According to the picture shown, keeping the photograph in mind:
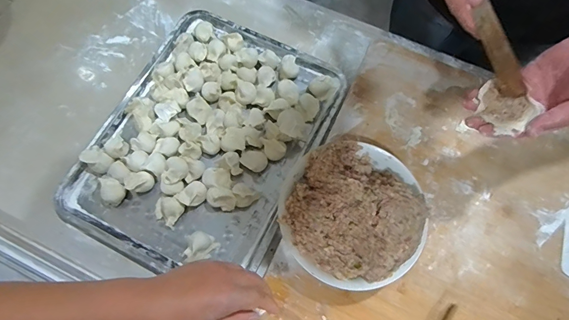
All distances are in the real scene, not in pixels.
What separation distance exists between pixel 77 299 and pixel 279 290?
0.865 ft

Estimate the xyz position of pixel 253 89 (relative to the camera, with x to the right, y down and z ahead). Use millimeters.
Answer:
(-53, -119, 598)

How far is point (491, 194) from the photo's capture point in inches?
21.86

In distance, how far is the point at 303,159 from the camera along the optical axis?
19.40 inches

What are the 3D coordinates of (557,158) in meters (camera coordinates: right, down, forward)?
(0.440, -0.003, 0.578)

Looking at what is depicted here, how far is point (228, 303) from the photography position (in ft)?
1.113

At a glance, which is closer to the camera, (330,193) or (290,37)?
(330,193)

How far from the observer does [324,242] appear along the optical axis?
467mm

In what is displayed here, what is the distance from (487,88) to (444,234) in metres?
0.236

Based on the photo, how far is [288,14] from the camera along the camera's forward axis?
68.8cm

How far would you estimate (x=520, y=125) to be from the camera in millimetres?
375

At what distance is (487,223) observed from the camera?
542mm

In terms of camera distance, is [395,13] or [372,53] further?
[395,13]

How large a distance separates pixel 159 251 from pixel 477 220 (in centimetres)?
48.3

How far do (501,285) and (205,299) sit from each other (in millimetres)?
430

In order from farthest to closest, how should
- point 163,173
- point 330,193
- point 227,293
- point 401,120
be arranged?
point 401,120 > point 163,173 > point 330,193 > point 227,293

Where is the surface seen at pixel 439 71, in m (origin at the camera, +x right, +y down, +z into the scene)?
(0.270, -0.154, 0.621)

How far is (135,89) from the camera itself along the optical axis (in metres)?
0.607

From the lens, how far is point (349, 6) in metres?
1.640

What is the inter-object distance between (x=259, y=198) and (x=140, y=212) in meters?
0.185

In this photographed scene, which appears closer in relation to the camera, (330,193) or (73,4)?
(330,193)

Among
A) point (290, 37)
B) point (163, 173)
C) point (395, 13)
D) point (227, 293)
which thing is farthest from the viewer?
point (395, 13)

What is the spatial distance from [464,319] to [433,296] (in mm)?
47
